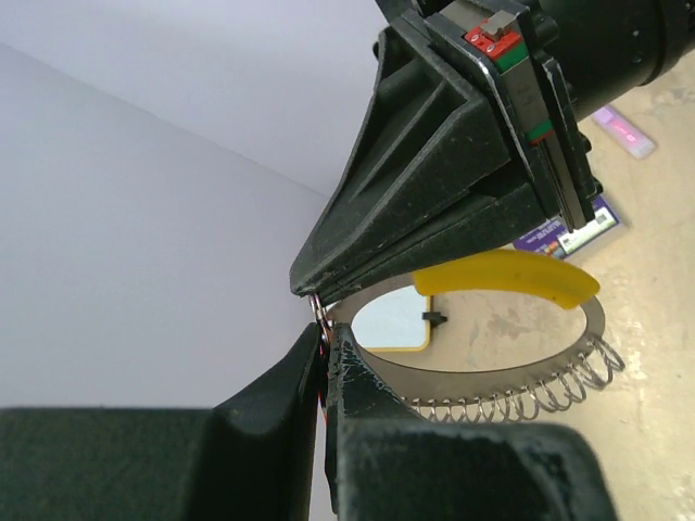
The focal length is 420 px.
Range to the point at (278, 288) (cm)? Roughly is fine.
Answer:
approx. 78 cm
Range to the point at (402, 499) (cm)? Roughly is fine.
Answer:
approx. 3 cm
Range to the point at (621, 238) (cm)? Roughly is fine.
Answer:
approx. 51 cm
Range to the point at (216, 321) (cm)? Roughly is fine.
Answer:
approx. 69 cm
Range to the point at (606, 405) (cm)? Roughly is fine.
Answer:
approx. 46 cm
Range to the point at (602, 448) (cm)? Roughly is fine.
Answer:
approx. 45 cm
